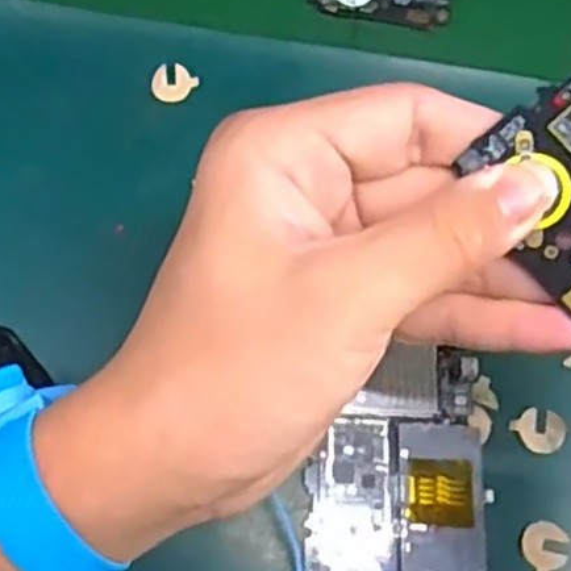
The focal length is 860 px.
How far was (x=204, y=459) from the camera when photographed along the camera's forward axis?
0.212m

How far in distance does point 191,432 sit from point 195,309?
0.030 metres

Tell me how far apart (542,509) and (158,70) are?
0.242 metres

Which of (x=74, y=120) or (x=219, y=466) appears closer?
(x=219, y=466)

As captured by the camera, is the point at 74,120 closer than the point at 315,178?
No

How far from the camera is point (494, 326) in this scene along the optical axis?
24.5cm

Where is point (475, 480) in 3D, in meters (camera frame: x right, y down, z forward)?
(0.072, 0.074, 0.337)

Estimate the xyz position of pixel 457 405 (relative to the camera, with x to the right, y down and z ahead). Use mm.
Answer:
(67, 47, 347)

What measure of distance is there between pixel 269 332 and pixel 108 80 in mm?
217

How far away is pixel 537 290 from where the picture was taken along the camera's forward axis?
0.789 feet

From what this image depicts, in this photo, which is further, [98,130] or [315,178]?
[98,130]

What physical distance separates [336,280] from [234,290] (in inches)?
0.97

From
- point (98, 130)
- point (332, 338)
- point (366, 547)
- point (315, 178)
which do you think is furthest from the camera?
point (98, 130)

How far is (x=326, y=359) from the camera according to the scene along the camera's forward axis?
0.203 meters

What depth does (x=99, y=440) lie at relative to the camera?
0.219 metres

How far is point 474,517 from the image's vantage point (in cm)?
33.3

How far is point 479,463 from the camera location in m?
0.339

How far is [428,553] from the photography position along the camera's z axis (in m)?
0.328

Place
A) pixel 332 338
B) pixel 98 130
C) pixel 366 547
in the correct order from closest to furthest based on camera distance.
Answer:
1. pixel 332 338
2. pixel 366 547
3. pixel 98 130

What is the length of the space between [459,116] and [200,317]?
89 millimetres

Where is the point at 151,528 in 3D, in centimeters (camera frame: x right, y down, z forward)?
(-3.6, 6.6, 23.4)

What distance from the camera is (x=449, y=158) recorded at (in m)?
0.238

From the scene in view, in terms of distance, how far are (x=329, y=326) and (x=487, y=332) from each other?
62 millimetres
